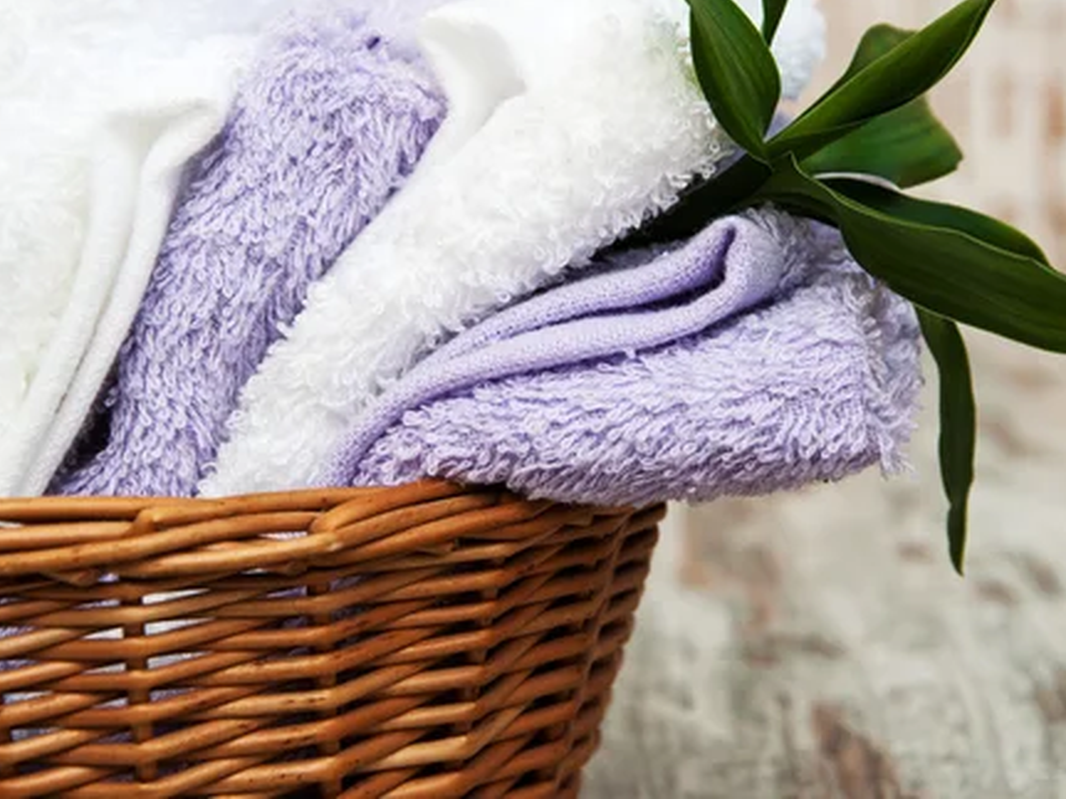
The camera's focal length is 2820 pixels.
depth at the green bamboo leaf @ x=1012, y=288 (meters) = 0.70
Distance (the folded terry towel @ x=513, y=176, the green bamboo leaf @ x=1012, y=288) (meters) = 0.13
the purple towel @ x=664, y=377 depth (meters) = 0.69
